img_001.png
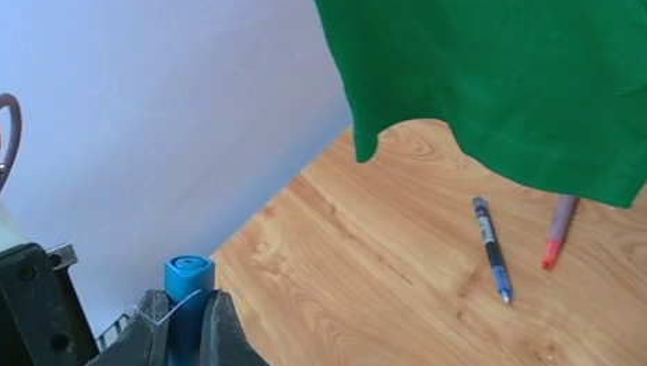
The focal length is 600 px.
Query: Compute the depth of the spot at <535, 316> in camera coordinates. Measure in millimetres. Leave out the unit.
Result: 471
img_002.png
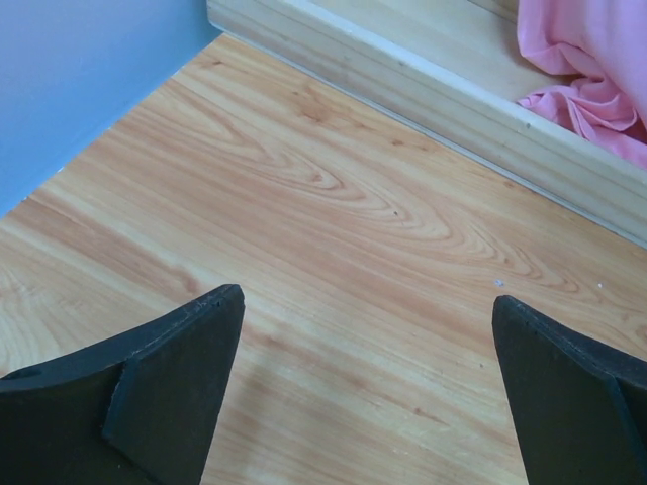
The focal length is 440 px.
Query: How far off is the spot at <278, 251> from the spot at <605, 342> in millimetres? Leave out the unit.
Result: 226
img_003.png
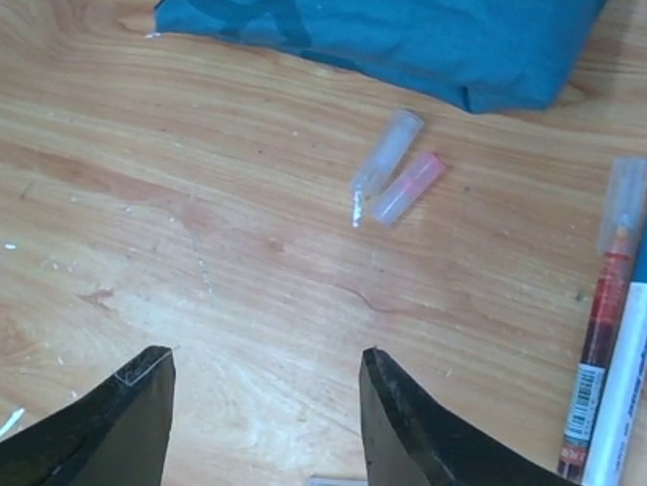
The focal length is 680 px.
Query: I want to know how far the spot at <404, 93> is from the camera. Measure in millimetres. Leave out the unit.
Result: 323
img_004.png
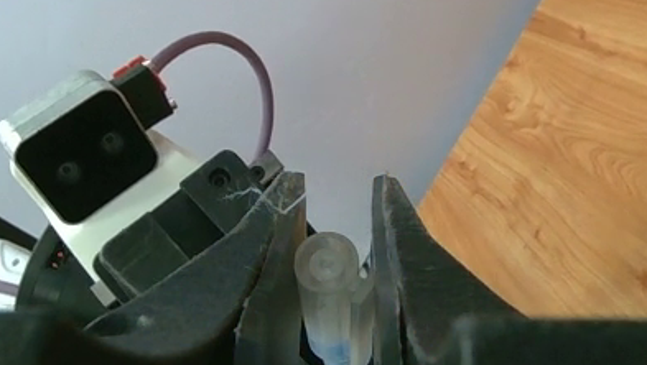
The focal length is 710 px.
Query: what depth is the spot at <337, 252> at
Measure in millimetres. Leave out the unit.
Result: 134
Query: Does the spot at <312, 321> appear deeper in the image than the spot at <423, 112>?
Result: No.
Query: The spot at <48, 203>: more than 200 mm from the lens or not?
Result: Yes.
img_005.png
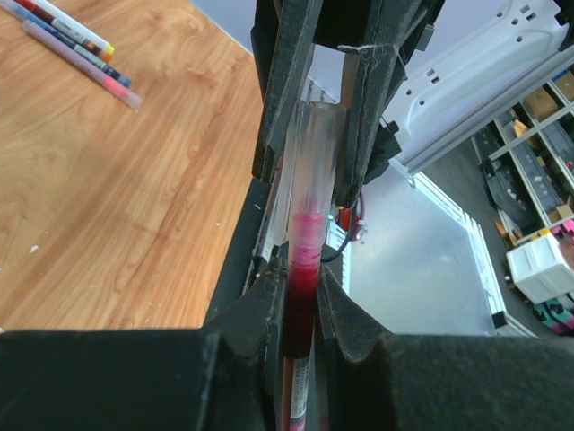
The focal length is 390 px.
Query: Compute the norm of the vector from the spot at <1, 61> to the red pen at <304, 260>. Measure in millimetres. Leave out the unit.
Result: 369
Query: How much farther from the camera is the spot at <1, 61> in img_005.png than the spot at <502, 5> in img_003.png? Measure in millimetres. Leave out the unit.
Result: 78
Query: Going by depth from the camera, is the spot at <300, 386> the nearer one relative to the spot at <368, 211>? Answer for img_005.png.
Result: Yes.
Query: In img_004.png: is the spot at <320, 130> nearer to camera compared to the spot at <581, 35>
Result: No.
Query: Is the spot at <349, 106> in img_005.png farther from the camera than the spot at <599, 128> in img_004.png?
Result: No.
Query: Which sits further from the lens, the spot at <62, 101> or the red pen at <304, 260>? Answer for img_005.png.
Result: spot at <62, 101>
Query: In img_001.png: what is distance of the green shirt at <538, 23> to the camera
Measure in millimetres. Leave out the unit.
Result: 256
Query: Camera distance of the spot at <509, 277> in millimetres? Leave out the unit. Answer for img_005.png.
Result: 3419
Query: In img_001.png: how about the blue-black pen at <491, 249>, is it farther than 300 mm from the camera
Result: Yes.
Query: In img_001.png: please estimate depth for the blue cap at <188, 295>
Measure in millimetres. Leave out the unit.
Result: 130
